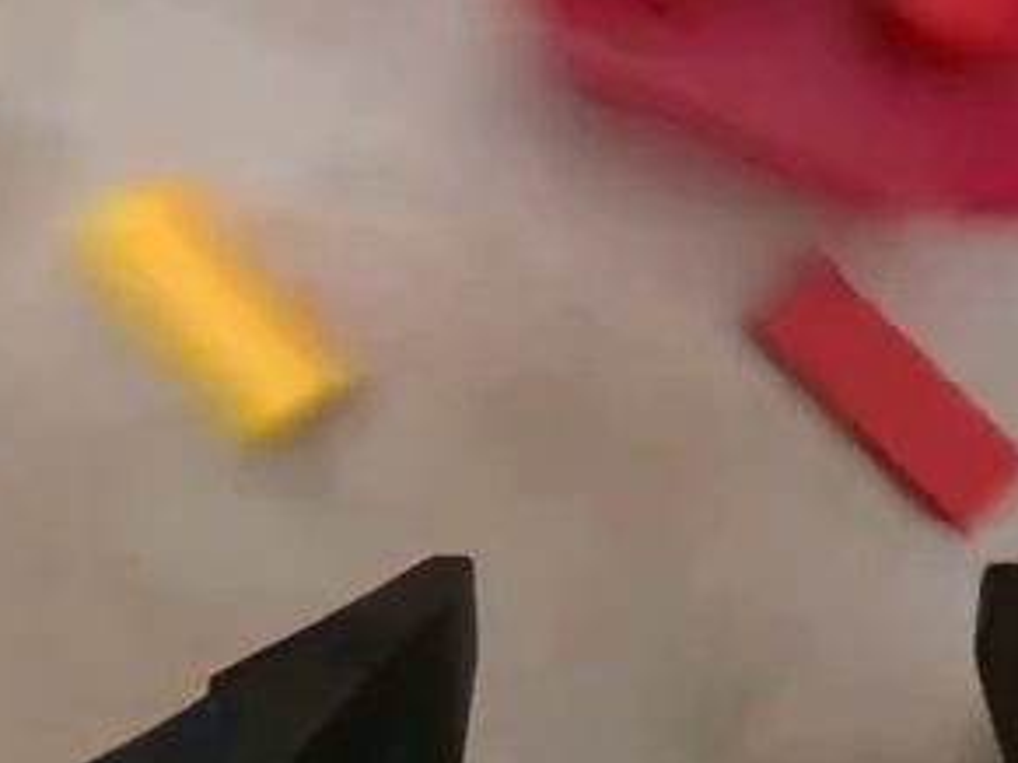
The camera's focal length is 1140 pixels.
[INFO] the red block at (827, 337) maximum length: 0.075m
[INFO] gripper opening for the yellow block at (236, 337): 0.027m
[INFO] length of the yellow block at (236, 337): 0.063m
